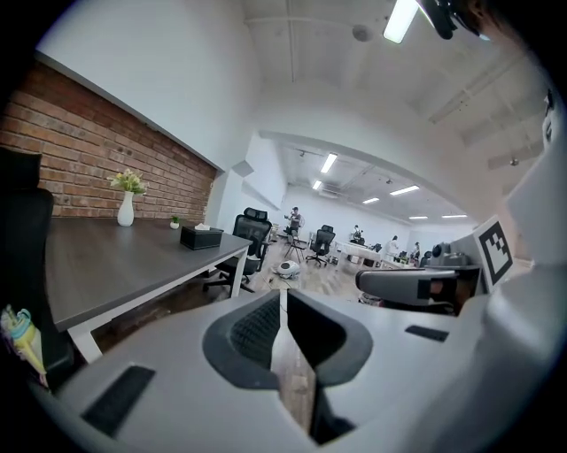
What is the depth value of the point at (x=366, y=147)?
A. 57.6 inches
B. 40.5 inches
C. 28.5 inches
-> A
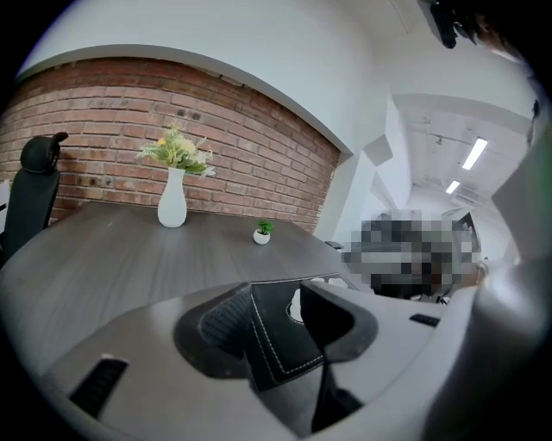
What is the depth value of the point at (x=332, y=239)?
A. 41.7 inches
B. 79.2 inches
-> A
